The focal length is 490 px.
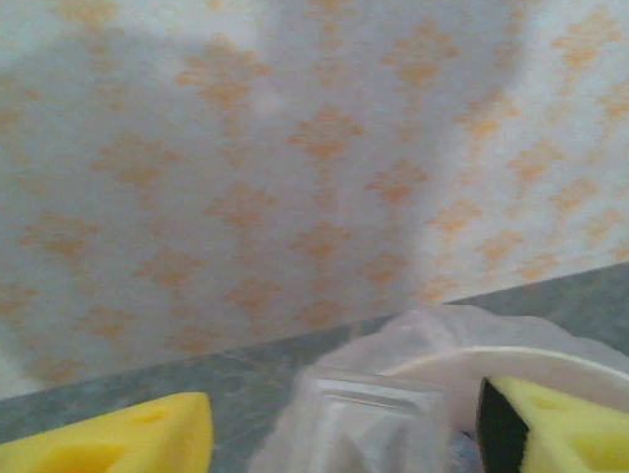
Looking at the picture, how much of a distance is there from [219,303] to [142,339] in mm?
92

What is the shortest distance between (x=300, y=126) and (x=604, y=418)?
32.3 cm

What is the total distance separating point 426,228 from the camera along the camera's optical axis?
0.500m

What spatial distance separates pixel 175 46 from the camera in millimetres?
303

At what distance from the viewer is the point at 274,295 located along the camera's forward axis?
1.703 feet

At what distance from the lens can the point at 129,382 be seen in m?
0.547

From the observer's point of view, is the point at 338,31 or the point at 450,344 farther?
the point at 338,31

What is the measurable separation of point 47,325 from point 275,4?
1.187 ft

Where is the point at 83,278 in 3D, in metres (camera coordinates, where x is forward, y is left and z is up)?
(0.434, 0.200, -0.036)

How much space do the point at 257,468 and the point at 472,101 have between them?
0.318 m

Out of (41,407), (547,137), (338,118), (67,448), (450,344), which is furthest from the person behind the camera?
(41,407)

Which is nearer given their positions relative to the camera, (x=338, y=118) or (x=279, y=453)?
(x=279, y=453)

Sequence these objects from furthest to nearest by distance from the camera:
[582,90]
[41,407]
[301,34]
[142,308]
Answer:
[41,407] > [142,308] > [582,90] > [301,34]

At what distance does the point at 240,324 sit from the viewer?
1.781 feet

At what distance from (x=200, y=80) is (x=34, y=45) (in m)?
0.095

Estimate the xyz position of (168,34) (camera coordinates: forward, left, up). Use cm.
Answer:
(29.6, 8.9, 12.3)

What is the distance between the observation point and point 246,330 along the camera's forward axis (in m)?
0.554

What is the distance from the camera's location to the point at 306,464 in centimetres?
20.8

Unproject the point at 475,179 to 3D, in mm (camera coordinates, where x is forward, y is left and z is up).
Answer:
(464, -156, 55)

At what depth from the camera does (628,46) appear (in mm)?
385

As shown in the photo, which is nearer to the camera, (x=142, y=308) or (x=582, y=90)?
(x=582, y=90)

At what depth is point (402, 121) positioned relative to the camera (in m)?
0.389

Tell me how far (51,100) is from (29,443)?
11.51 inches
